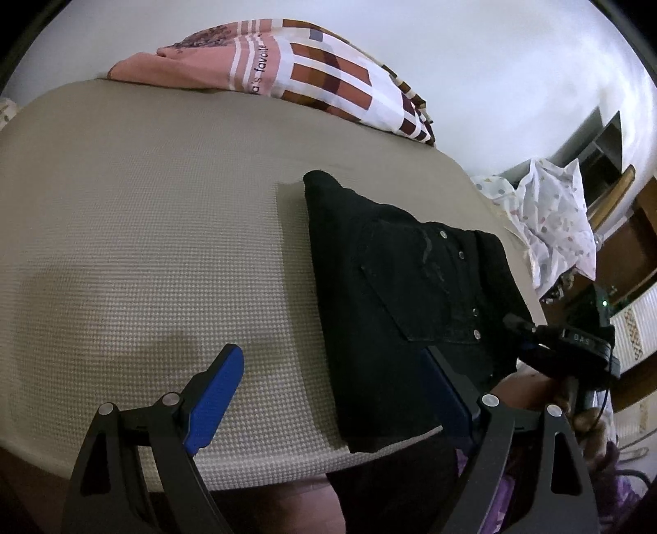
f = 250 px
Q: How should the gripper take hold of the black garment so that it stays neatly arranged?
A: Gently, by a folded edge
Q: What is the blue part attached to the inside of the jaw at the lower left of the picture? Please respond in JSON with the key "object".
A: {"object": "gripper finger pad"}
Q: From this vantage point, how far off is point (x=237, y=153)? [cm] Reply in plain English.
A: In camera coordinates, point (x=237, y=153) has a depth of 24.6 centimeters.
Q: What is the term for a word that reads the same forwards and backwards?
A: Such a word is called a palindrome.
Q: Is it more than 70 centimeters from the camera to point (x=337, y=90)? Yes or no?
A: No
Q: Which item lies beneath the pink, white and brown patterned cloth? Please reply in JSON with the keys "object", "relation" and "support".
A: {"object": "patterned cloth", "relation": "on", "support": "beige padded surface"}
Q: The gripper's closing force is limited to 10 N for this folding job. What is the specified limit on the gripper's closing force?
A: 10 N
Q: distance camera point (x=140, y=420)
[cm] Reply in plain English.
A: Measured from the camera, point (x=140, y=420) is 5.6 centimeters away.
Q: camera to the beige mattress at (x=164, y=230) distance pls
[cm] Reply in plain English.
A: The distance from the camera to the beige mattress at (x=164, y=230) comes out to 16.6 centimeters.
